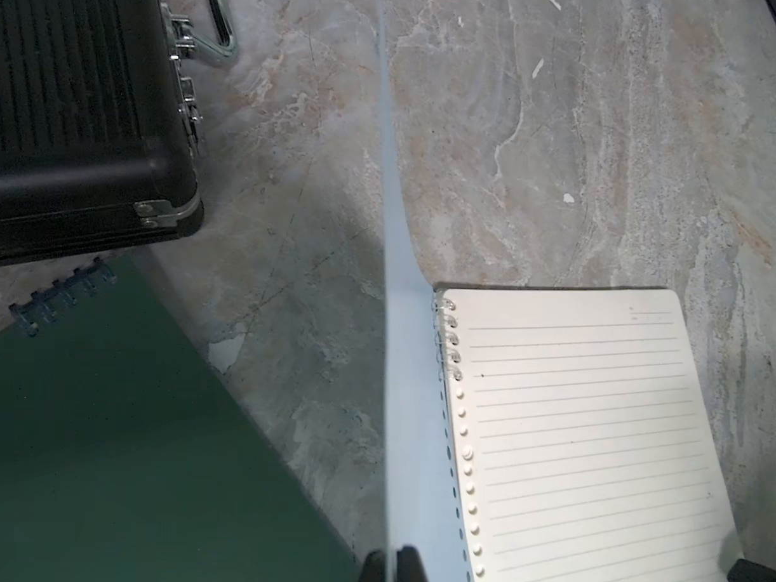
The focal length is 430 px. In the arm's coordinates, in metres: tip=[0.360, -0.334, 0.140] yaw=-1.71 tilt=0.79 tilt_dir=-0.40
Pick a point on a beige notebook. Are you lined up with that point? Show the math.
Beige notebook: pixel (592, 489)
Going straight down, the gripper lands at: (329, 503)
Error right in the picture ≈ 0.152 m
Error up in the picture ≈ 0.003 m
Picture right, in the arm's axes = (cos(yaw), sin(yaw)) = (cos(-1.71), sin(-1.71)) = (-0.139, -0.990)
Picture up, in the arm's axes = (-sin(yaw), cos(yaw)) = (0.990, -0.139)
Move = error right · picture right + error up · picture up = 0.152 · (-0.139, -0.990) + 0.003 · (0.990, -0.139) = (-0.018, -0.151) m
Goal = tip + move = (0.360, -0.334) + (-0.018, -0.151) = (0.342, -0.485) m
Length of the move = √((-0.018)² + (-0.151)²) = 0.152 m
Lined up (within 0.02 m)? 0.152 ≥ 0.02, so no
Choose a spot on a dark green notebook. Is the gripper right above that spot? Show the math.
Dark green notebook: pixel (54, 526)
Going straight down, the gripper lands at: (329, 503)
Error right in the picture ≈ -0.117 m
Error up in the picture ≈ -0.006 m
Picture right, in the arm's axes = (cos(yaw), sin(yaw)) = (cos(-1.71), sin(-1.71)) = (-0.139, -0.990)
Picture up, in the arm's axes = (-sin(yaw), cos(yaw)) = (0.990, -0.139)
Move = error right · picture right + error up · picture up = -0.117 · (-0.139, -0.990) + (-0.006) · (0.990, -0.139) = (0.010, 0.117) m
Goal = tip + move = (0.360, -0.334) + (0.010, 0.117) = (0.370, -0.217) m
Length of the move = √(0.010² + 0.117²) = 0.117 m
Lined up (within 0.02 m)? 0.117 ≥ 0.02, so no
